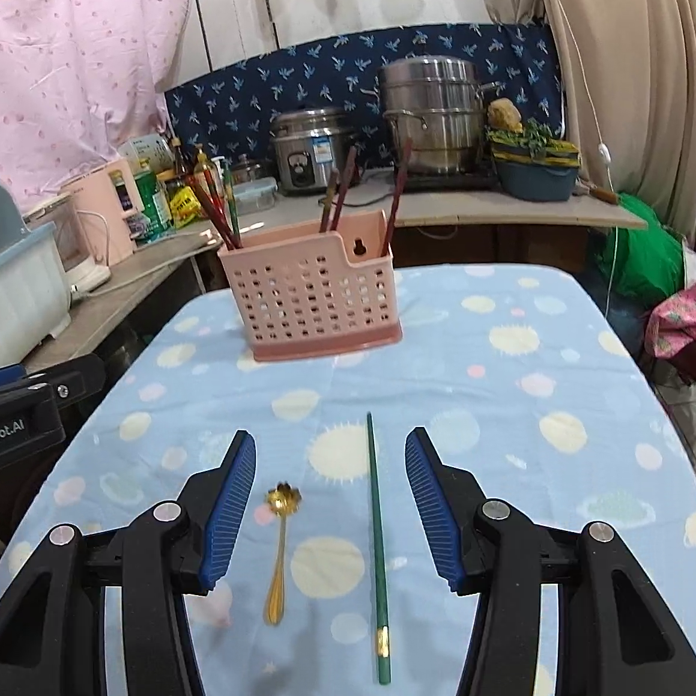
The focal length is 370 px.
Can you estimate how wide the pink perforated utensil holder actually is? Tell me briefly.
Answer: That'd be about 17.8 centimeters.
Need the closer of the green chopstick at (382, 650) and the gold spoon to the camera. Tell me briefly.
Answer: The nearer one is the green chopstick.
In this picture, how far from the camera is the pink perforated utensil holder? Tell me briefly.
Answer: Maybe 39.8 centimeters.
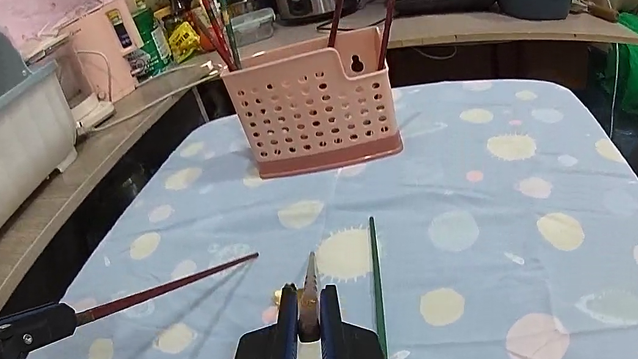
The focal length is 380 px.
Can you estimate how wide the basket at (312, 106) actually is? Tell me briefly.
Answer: That'd be about 17.9 centimeters.
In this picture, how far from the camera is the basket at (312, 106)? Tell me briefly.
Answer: Maybe 41.4 centimeters.
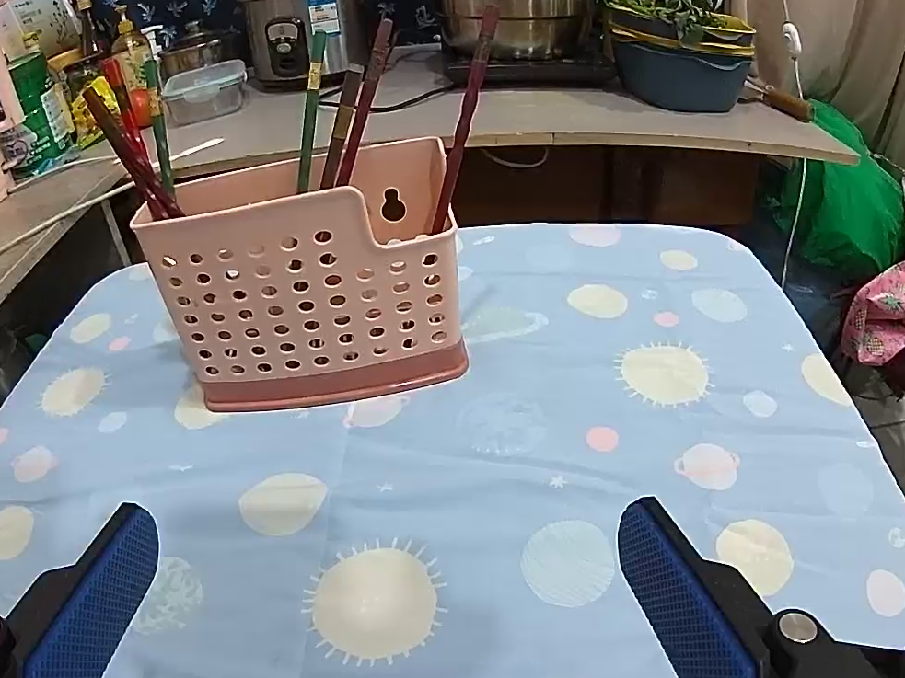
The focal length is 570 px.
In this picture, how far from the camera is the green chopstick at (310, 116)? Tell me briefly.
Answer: Maybe 32.3 centimeters.
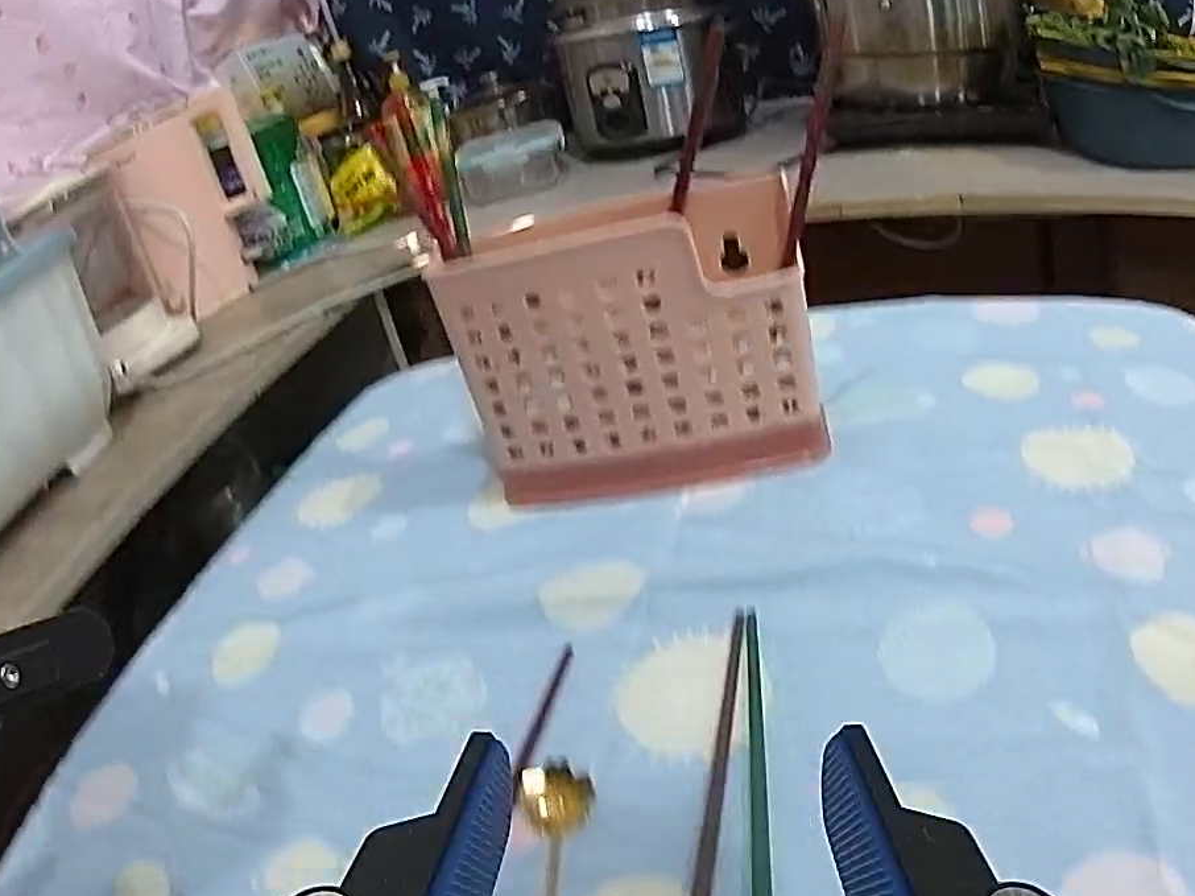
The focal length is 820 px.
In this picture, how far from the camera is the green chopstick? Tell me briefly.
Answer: Maybe 28.2 centimeters.
